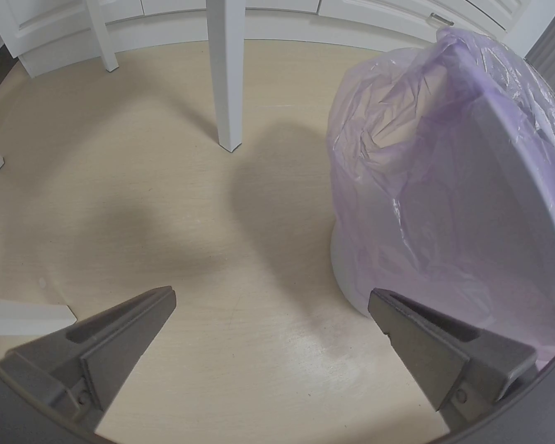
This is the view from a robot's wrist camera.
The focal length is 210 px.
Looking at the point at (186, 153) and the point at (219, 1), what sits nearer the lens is the point at (219, 1).
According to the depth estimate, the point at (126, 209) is 25.1 centimetres from the camera.
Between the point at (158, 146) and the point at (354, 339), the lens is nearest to the point at (354, 339).
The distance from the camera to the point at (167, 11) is 28.7 centimetres.
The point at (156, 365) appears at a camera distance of 20.6 centimetres.
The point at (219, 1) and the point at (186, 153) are 21.4 centimetres apart.
